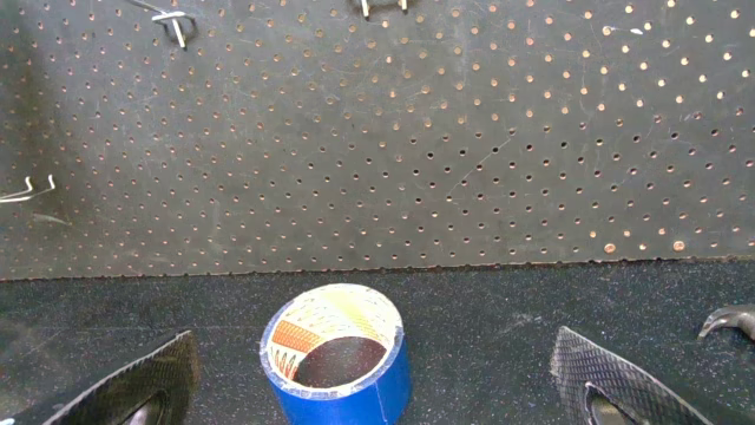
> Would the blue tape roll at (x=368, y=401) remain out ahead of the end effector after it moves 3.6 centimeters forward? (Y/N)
Y.
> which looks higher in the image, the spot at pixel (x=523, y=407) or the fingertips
In the image, the fingertips appear higher than the spot at pixel (x=523, y=407).
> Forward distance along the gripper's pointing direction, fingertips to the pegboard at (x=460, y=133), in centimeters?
About 22.3 centimeters, forward only.
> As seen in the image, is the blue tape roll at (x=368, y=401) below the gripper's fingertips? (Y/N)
Y.
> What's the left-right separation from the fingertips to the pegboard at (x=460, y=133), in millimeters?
Just about 62 millimeters to the right.
